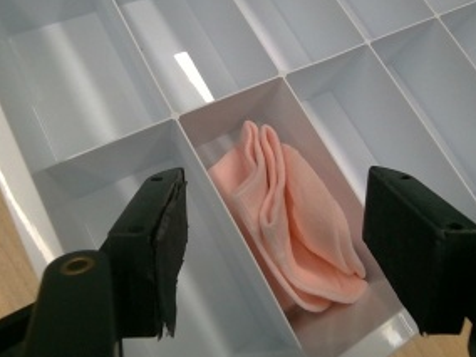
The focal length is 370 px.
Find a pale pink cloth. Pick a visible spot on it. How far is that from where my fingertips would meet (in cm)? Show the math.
Where the fingertips would meet: at (274, 188), depth ≈ 11.2 cm
Pale pink cloth: at (287, 213), depth ≈ 16.9 cm
Forward = object depth - fingertip depth = 16.9 - 11.2 = 5.7 cm
Right of the fingertips ≈ 1.0 cm
Down from the fingertips ≈ 1.5 cm
Distance = √(forward² + right² + down²) = √(5.7² + 1.0² + 1.5²) = 6.0 cm
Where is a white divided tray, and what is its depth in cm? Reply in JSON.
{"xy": [418, 71], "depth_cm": 24.8}
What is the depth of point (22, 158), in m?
0.118
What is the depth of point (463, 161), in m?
0.246
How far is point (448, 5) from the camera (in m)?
0.265
